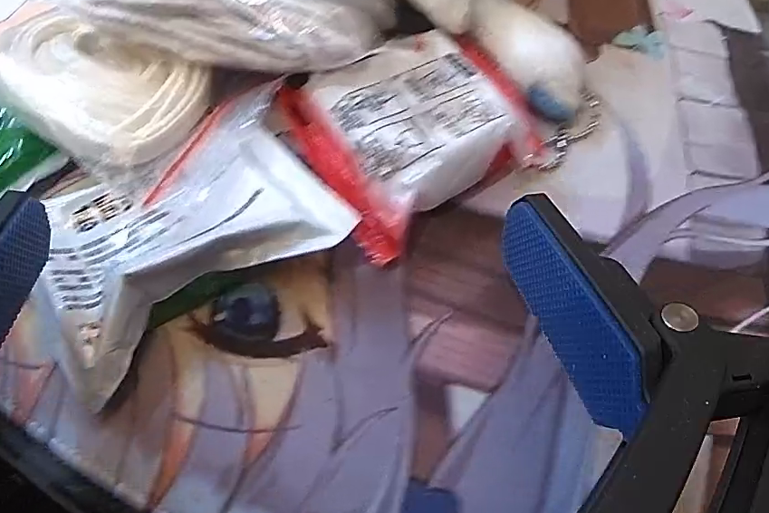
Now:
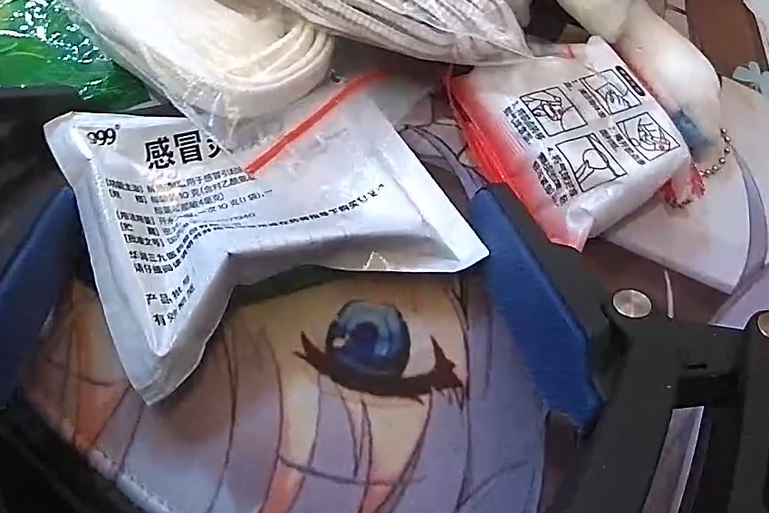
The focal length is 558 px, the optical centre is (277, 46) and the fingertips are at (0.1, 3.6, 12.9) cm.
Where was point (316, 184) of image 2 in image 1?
[203, 200]
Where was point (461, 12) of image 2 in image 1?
[303, 27]
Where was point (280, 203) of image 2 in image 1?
[173, 223]
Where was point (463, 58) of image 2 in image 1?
[316, 65]
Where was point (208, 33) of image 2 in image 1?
[101, 97]
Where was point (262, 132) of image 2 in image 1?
[157, 169]
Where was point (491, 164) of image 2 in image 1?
[326, 155]
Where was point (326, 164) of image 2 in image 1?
[211, 181]
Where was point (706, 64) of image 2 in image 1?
[562, 37]
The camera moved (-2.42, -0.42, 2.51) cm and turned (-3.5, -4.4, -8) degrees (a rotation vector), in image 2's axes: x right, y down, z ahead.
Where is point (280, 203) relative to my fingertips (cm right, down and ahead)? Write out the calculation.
Same point in image 1: (173, 223)
Lens distortion: too large to triangulate
Depth ≈ 10.7 cm
Right of the camera = (x − centre x) × depth ÷ focal length = (280 − 277) × 10.7 ÷ 558 = 0.1 cm
Down from the camera = (y − centre y) × depth ÷ focal length = (203 − 46) × 10.7 ÷ 558 = 3.0 cm
Offset = (right, down, depth) − fingertips = (0.1, 3.0, 10.7) − (0.1, 3.6, 12.9) = (0.0, -0.6, -2.2) cm
If I closed now, would that point be between the fingertips? maybe
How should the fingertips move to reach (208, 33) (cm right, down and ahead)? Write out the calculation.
Same point in image 1: (101, 97)
Lens distortion: too large to triangulate
Depth ≈ 13.8 cm
Right of the camera = (x − centre x) × depth ÷ focal length = (208 − 277) × 13.8 ÷ 558 = -1.7 cm
Down from the camera = (y − centre y) × depth ÷ focal length = (33 − 46) × 13.8 ÷ 558 = -0.3 cm
Offset = (right, down, depth) − fingertips = (-1.7, -0.3, 13.8) − (0.1, 3.6, 12.9) = (-1.8, -3.9, 0.9) cm
If I closed now, would that point be between the fingertips? no
